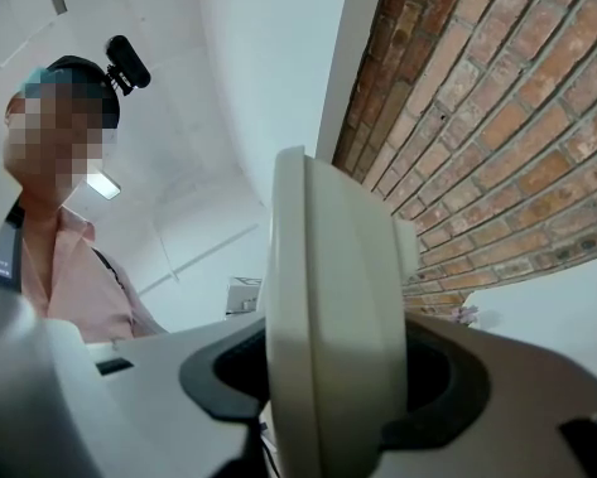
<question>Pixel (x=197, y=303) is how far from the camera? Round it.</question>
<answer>2.15 m</answer>
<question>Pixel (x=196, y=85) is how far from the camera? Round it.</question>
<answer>1.38 m</answer>
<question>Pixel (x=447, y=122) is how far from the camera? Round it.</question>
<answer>0.28 m</answer>
